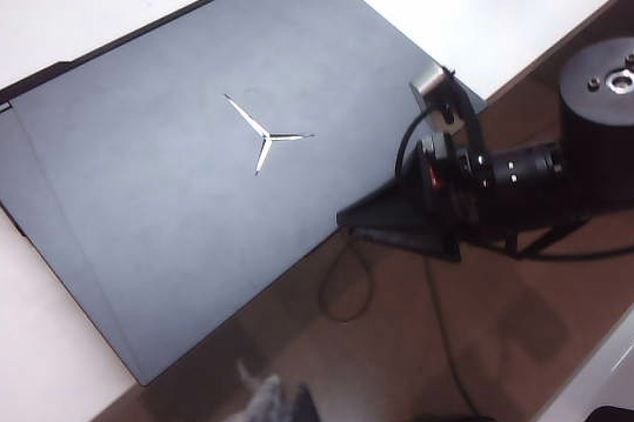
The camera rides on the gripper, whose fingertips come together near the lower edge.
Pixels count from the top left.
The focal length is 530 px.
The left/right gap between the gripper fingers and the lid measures 11 cm left.
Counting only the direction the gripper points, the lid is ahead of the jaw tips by 30 cm.
